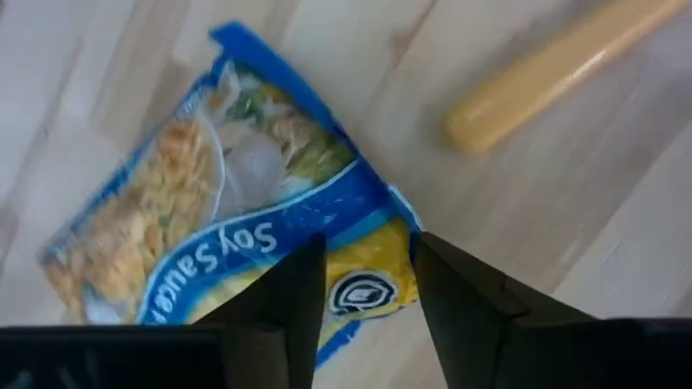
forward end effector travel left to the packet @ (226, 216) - 0.6 centimetres
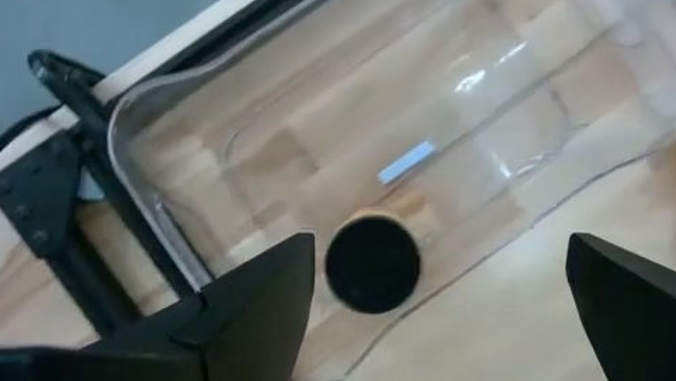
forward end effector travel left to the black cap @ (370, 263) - 8.7 centimetres
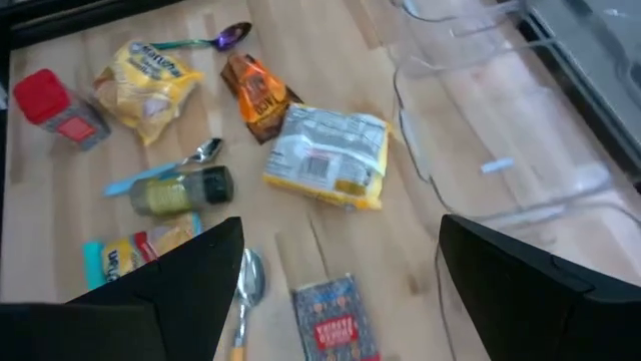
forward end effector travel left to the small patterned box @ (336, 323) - 13.4 centimetres
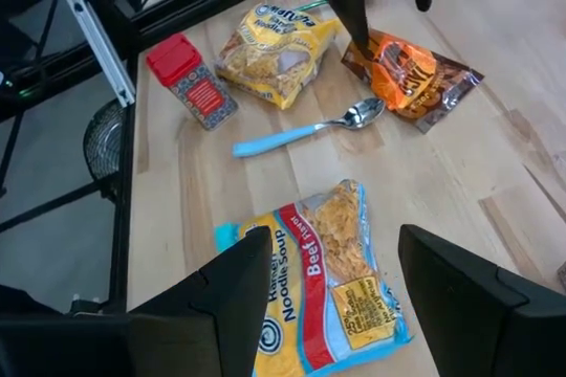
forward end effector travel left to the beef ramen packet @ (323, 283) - 9.0 centimetres
